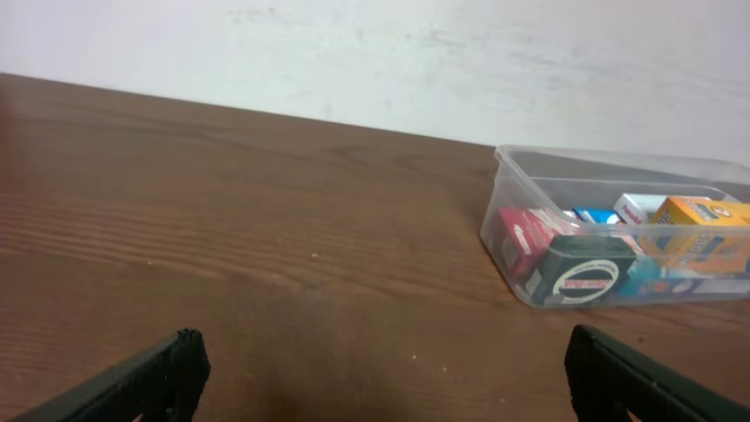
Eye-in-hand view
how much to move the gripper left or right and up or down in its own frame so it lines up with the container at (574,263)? 15.3 cm right, 9.3 cm down
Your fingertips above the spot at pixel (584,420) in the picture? yes
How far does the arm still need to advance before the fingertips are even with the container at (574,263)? about 17.7 cm
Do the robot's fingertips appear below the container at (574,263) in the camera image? yes
